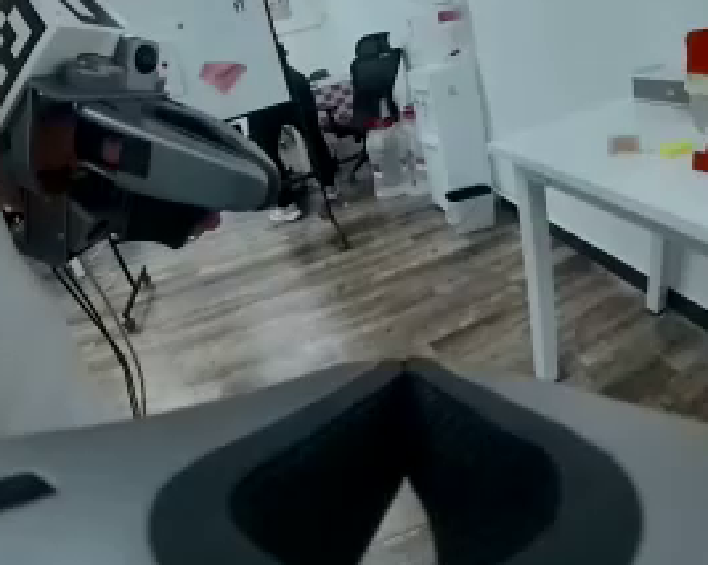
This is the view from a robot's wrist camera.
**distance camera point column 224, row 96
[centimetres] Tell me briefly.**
It's about 188 cm away.

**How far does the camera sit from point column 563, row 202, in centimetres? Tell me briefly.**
It's roughly 154 cm from the lens.

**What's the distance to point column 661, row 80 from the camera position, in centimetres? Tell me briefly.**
The depth is 70 cm.

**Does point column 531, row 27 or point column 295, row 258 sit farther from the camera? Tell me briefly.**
Point column 295, row 258 is the more distant one.

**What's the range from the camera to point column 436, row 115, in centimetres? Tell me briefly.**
Somewhere near 186 cm.

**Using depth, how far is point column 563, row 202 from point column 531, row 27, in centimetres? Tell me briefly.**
Best guess: 75 cm.

